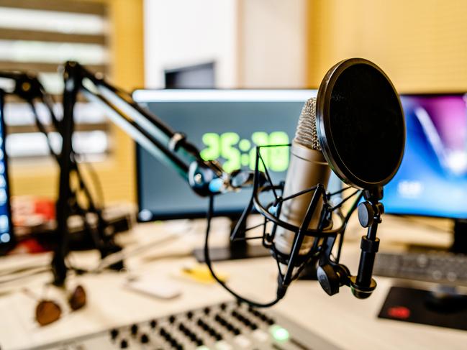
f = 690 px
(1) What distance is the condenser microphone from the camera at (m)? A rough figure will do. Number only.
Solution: 0.9
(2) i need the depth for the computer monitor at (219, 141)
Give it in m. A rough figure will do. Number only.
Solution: 1.8
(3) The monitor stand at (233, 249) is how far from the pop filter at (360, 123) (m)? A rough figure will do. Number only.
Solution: 1.0
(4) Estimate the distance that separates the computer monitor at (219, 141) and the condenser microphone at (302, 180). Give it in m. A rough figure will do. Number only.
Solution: 0.9
